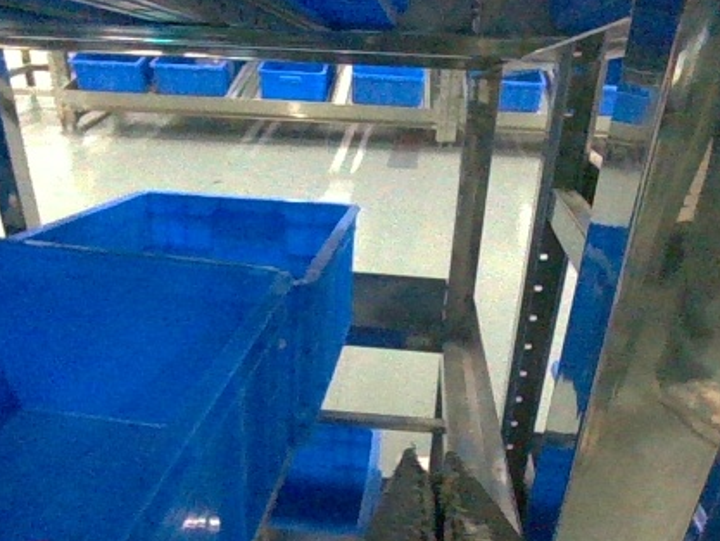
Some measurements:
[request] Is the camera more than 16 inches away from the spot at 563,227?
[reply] yes
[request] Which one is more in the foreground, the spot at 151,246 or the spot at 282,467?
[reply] the spot at 282,467
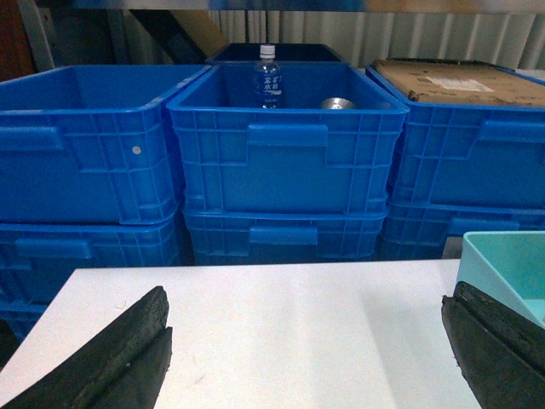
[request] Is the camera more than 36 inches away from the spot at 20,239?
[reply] no
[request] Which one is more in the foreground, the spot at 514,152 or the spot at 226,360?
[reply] the spot at 226,360
